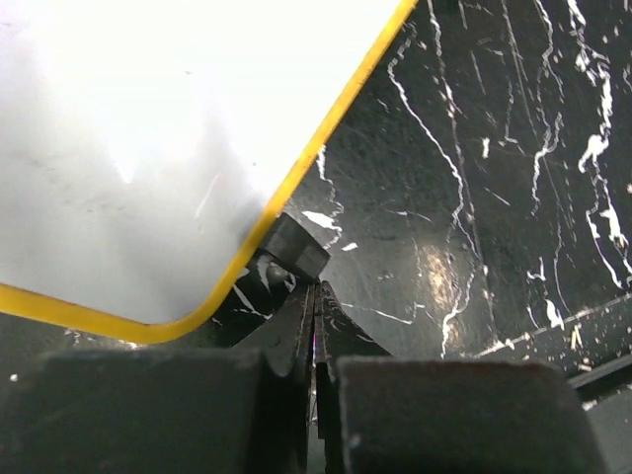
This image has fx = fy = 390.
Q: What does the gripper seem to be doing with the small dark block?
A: Reaching to grasp it
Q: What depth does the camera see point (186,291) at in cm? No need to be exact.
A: 14 cm.
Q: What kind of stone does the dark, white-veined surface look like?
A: Marble
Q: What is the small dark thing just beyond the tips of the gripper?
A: It is a small black block.
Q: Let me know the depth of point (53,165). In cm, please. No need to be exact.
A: 12 cm.
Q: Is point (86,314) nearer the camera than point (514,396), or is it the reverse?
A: Point (514,396).
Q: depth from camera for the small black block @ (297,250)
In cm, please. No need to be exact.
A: 14 cm.
